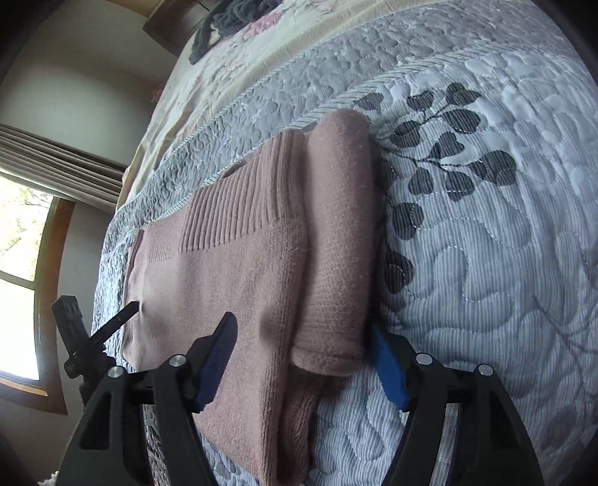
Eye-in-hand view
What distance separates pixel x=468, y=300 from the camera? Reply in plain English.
Somewhere near 7.7 cm.
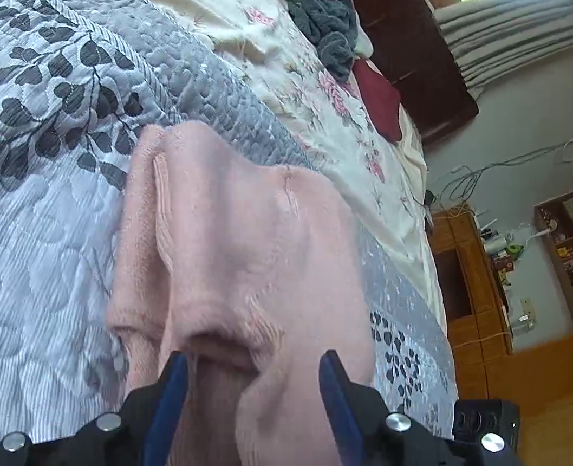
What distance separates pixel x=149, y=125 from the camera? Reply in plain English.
Somewhere near 23.5 cm.
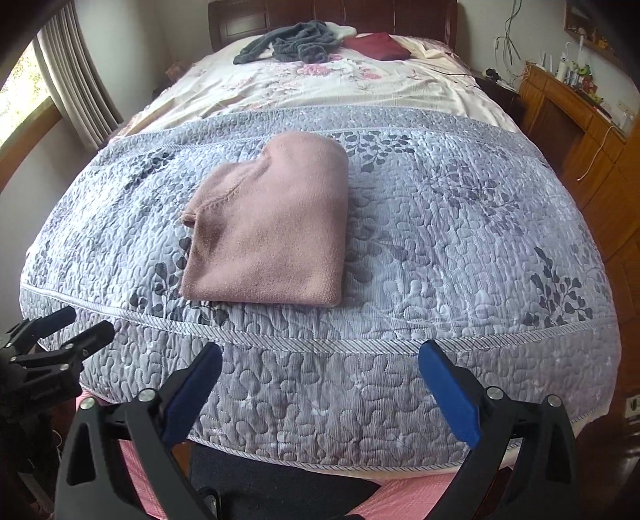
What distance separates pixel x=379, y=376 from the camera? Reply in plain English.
Somewhere near 26.0 cm.
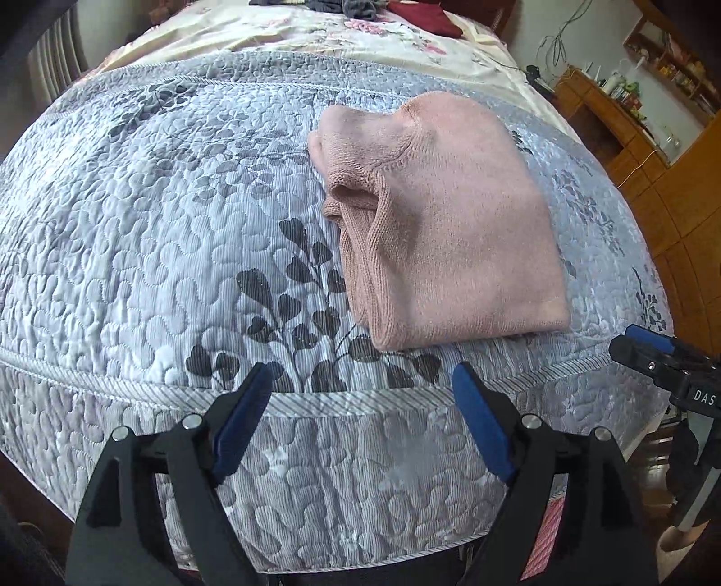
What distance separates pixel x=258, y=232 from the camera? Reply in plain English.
Somewhere near 21.9 cm.
